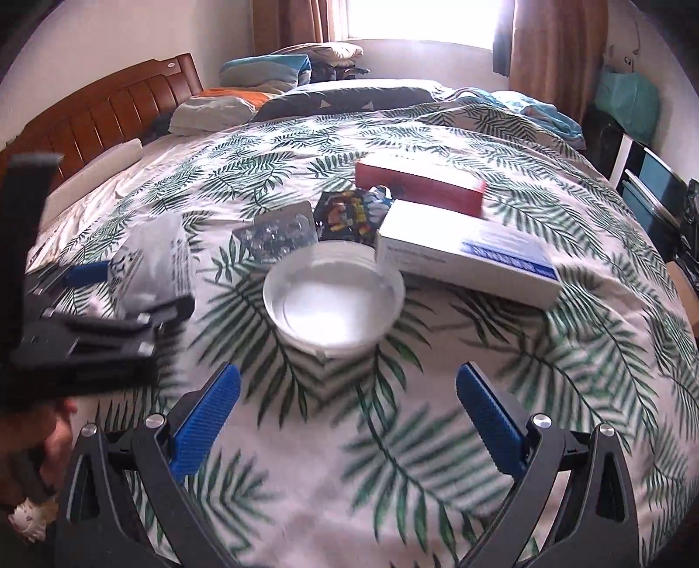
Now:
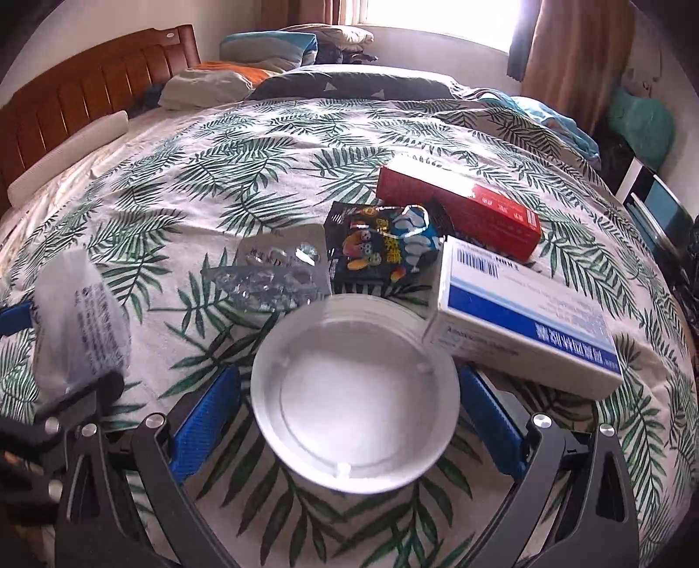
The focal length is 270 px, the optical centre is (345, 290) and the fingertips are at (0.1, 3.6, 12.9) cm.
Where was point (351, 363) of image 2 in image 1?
[333, 287]
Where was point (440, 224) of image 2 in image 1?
[398, 196]
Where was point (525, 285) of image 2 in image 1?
[457, 223]
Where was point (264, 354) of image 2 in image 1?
[272, 278]
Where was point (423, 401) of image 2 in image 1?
[382, 304]
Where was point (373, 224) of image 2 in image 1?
[349, 201]
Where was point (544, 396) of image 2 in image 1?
[489, 306]
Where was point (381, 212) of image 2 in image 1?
[355, 193]
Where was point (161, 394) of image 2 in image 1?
[199, 319]
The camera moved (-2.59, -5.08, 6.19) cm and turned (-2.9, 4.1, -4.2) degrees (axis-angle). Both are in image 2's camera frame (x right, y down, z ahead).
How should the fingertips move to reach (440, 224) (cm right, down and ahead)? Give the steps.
In image 1: (398, 196)
Lens distortion: small
Without the rotation = (398, 196) rotated by (2.9, -4.1, 4.2) degrees = (386, 185)
Shift in x = 386 - 440 = -54 px
Pixels from centre = 386 - 345 = 41 px
Depth = (focal length × move right - pixels from centre × move ahead) / shift = (270 × (-2.59) - 41 × 6.19) / (-54) = (-699.3 - 253.79) / (-54) = -953.09 / (-54) = 17.6 cm
Right of the camera ≈ 6.6 cm
Down from the camera ≈ -4.6 cm
Offset = (right, down, depth) - fingertips = (6.6, -4.6, 17.6) - (0.1, 3.6, 12.9) = (6.5, -8.2, 4.7) cm
Would the fingertips close on that exact spot? no
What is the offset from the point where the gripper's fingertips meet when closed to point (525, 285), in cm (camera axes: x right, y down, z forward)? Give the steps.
In image 1: (457, 223)
Lens distortion: too large to triangulate
Depth by eye ≈ 12.3 cm
Right of the camera ≈ 9.8 cm
Down from the camera ≈ -0.3 cm
Offset = (right, down, depth) - fingertips = (9.8, -0.3, 12.3) - (0.1, 3.6, 12.9) = (9.7, -3.9, -0.6) cm
Would the fingertips close on that exact spot? no
